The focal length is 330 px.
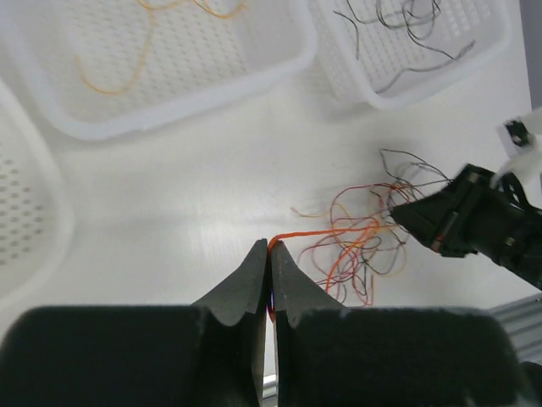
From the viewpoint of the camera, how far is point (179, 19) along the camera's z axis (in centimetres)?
39.4

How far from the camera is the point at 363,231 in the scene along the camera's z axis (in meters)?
0.460

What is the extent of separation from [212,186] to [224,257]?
8.7 centimetres

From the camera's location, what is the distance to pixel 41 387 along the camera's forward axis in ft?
0.093

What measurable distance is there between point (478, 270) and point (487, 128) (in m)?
0.241

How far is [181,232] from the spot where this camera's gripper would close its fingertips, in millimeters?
262

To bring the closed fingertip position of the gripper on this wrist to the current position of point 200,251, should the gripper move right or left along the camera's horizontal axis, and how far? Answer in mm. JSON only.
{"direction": "left", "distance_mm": 77}

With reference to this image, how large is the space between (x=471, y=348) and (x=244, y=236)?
38.8cm

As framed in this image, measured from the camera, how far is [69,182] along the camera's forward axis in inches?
14.15

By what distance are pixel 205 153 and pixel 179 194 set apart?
0.196 ft

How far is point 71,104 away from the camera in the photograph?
0.357 metres

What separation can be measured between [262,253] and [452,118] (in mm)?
535

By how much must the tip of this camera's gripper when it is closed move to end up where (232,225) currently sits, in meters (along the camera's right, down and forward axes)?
(-0.040, 0.000, 0.261)

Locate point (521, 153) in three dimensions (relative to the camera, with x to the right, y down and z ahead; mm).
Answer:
(249, -57, 314)

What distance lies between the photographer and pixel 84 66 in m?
0.362

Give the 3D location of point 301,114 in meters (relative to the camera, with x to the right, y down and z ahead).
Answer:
(0.049, -0.132, 0.444)

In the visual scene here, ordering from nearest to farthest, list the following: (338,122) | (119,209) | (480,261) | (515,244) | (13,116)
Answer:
(13,116) → (515,244) → (119,209) → (338,122) → (480,261)

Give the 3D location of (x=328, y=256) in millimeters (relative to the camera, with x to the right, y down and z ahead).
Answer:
(84, 60, 445)

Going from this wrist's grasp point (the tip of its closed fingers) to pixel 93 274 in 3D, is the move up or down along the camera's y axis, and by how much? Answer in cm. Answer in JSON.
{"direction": "down", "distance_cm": 5.1}

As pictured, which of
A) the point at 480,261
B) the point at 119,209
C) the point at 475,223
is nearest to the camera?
the point at 475,223

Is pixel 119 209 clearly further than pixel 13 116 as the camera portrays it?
Yes

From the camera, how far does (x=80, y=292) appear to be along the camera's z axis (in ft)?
1.185

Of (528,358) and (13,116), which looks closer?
(13,116)

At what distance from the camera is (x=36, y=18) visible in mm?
319

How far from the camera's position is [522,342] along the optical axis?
551 millimetres

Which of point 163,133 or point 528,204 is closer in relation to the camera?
point 528,204

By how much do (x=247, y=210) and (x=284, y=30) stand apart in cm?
20.9
